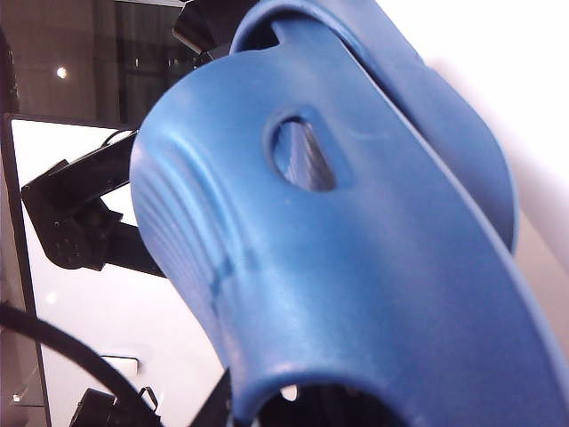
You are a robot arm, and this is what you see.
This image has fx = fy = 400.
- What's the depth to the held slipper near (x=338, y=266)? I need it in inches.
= 3.6
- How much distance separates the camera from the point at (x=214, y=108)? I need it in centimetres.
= 11.7
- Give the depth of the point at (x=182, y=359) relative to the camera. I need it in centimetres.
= 122.2
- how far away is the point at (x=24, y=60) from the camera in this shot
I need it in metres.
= 3.233
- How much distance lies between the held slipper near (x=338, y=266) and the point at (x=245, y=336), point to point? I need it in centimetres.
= 2.8
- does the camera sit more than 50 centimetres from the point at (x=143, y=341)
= Yes.
